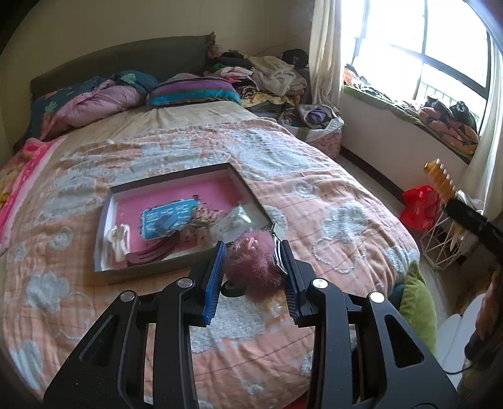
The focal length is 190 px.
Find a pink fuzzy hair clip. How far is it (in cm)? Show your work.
Pixel: (252, 270)
Endpoints: (223, 266), (278, 266)
Apparent size = 278 − 223 = 55 px
True size ≈ 2.8 cm
Distance = focal length × true size ÷ apparent size = 190 × 2.8 ÷ 55 = 9.7 cm
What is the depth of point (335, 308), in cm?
6.0
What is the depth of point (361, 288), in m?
0.27
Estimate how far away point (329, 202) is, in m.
0.44
